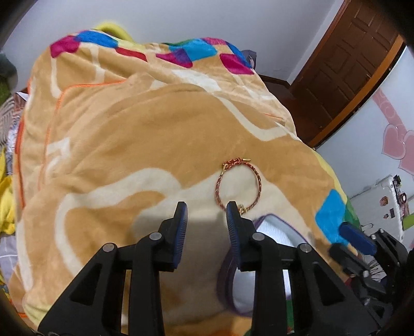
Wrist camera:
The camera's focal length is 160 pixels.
Judging by eye, the spot at pixel column 177, row 139 is 6.2 inches from the camera.
The estimated distance from the spot at pixel column 321, row 94 to the spot at pixel column 135, row 166 is 78.3 inches.
From where the picture was taken, the tan plush blanket near column 130, row 134 is about 5.6 inches away.
From the tan plush blanket near column 130, row 134 to the purple-rimmed jewelry case near column 269, row 227 it is 6.4 inches.
The segment joining the spot at pixel column 177, row 139 and the spot at pixel column 271, row 78 has a length of 79.1 inches.
The purple-rimmed jewelry case near column 269, row 227 lies at roughly 5.3 inches from the camera.
The z-distance from the camera to the spot at pixel column 321, row 94 is 52.2 inches.
